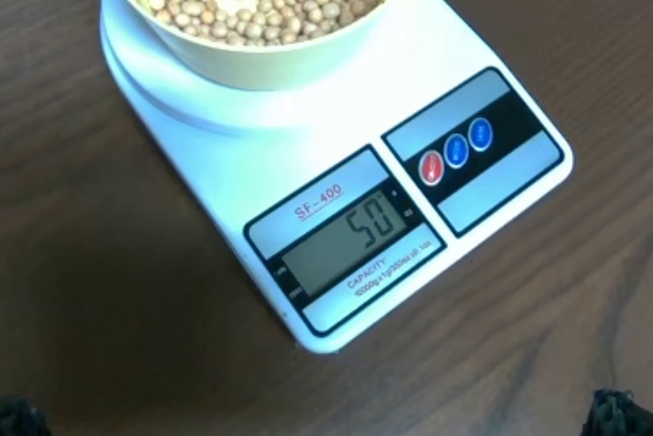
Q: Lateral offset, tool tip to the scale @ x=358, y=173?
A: 1.8 cm right
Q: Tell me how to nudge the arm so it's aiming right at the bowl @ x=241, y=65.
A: 2.8 cm left, then 3.4 cm up
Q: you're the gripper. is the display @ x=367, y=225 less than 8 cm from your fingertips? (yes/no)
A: No
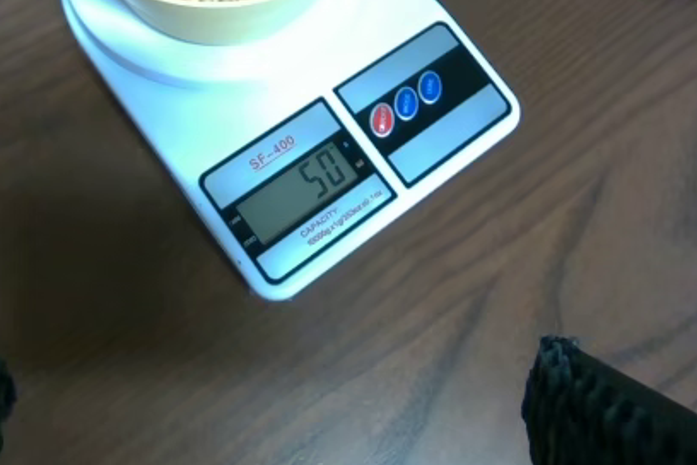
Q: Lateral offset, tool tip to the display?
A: 2.1 cm right
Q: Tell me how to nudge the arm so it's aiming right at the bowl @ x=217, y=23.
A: 2.1 cm left, then 3.3 cm up
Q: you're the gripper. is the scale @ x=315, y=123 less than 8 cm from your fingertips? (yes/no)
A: No
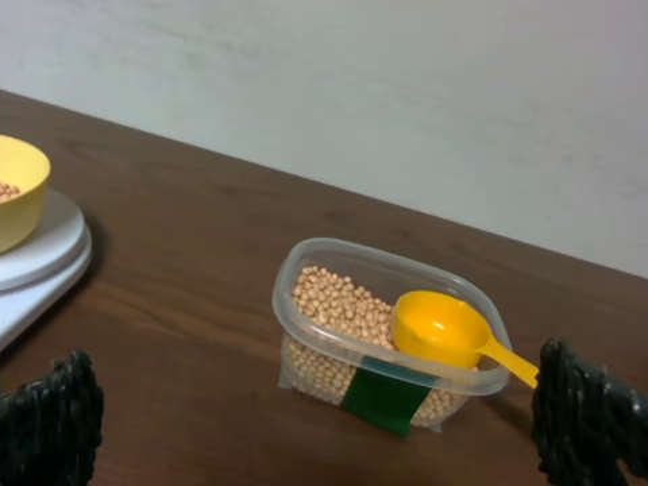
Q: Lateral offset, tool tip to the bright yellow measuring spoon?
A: 8.8 cm right
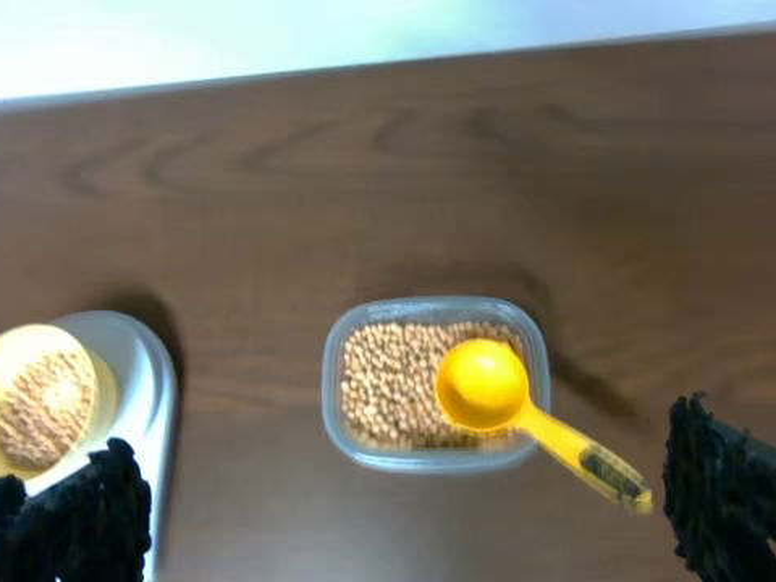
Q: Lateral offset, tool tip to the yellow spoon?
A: 6.6 cm right
